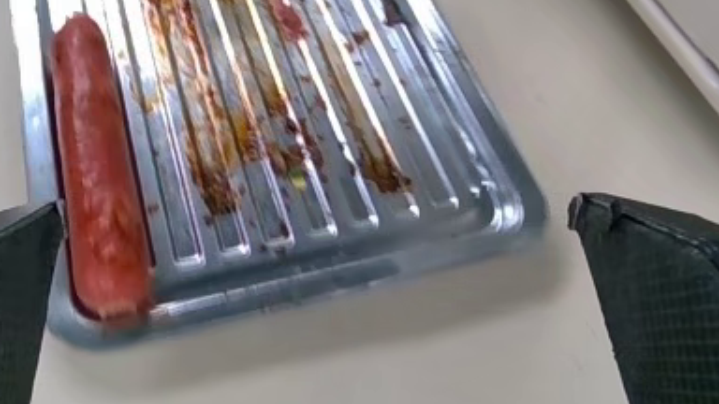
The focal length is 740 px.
farther from viewpoint the red sausage at pixel [107, 230] vs the tray at pixel [324, 152] ... tray
direct distance the tray at pixel [324, 152]–the red sausage at pixel [107, 230] (cm) ... 7
breadth of the red sausage at pixel [107, 230] (cm) ... 2
